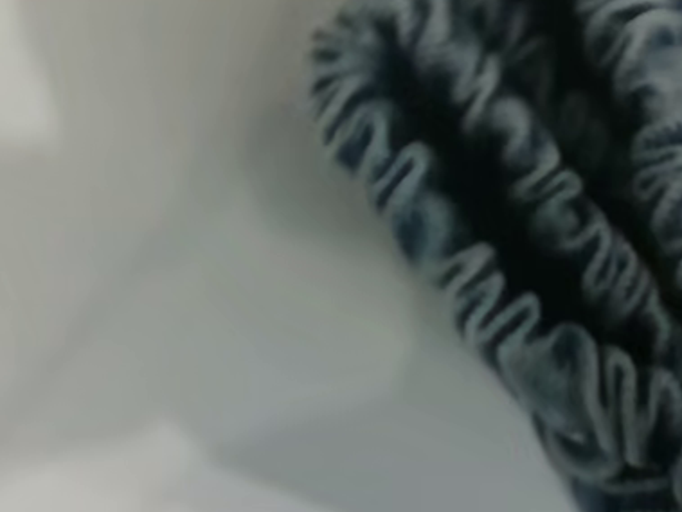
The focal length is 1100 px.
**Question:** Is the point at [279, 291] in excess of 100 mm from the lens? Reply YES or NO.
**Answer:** YES

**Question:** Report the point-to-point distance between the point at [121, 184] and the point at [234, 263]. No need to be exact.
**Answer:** approx 30 mm

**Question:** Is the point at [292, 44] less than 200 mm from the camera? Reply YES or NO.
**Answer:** NO

